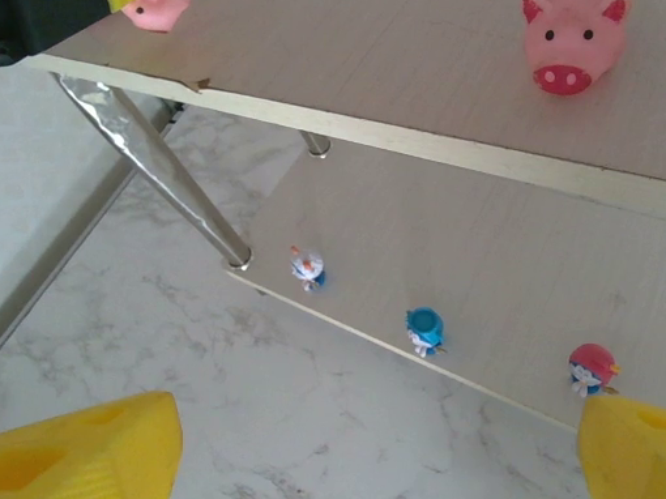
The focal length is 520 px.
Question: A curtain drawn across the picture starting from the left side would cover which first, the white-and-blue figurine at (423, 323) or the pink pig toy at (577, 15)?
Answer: the white-and-blue figurine

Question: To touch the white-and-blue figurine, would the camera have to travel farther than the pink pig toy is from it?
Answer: yes

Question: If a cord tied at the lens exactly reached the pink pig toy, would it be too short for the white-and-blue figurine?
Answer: yes

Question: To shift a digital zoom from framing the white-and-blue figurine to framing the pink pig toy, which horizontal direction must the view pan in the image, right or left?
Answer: right

